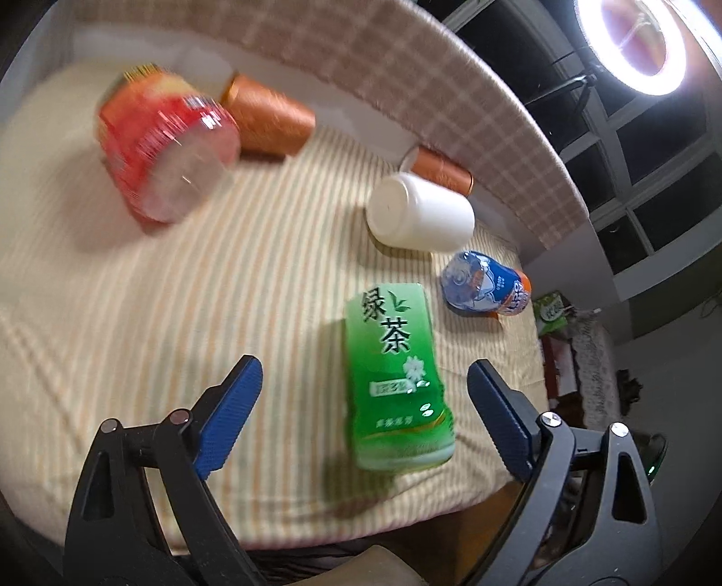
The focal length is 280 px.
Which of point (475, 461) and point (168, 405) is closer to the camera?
point (168, 405)

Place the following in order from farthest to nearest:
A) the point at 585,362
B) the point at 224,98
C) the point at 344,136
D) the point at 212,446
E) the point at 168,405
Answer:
the point at 585,362 > the point at 344,136 > the point at 224,98 > the point at 168,405 > the point at 212,446

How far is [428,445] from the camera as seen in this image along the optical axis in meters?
0.133

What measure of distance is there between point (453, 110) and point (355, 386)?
32.1cm

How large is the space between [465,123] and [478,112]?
0.082 feet

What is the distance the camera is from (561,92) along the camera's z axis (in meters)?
0.273

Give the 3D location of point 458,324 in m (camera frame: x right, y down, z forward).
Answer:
(0.110, 0.045, 0.301)

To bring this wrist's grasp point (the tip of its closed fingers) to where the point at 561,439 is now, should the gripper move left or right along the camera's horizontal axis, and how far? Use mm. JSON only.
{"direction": "right", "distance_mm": 59}

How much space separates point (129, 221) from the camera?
0.139 m

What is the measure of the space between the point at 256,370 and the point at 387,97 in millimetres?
311

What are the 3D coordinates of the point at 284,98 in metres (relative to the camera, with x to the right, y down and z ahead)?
(-0.067, -0.162, 0.194)

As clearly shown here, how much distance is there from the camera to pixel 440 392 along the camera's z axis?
6.01 inches

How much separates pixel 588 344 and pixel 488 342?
38.36 inches

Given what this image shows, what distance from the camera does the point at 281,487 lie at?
0.436ft

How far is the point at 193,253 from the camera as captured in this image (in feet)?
0.537

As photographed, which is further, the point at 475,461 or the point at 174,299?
the point at 475,461

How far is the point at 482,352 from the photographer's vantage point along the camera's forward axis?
0.311 meters

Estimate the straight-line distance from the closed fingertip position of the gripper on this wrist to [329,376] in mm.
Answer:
68

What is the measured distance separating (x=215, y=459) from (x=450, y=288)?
0.912 feet

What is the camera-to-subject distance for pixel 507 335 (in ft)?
1.185

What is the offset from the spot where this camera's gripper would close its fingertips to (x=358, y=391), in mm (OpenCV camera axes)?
(-1, 31, 34)

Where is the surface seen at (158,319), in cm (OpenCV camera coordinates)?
(-12.2, 2.1, 13.4)

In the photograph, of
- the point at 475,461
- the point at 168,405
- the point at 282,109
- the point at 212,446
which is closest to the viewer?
the point at 212,446

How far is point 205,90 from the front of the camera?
0.723 feet

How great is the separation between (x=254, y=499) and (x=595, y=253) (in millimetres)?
806

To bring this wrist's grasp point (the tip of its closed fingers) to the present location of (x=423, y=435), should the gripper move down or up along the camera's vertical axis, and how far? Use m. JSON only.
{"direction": "down", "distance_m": 0.049}

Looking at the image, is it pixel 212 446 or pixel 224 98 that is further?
pixel 224 98
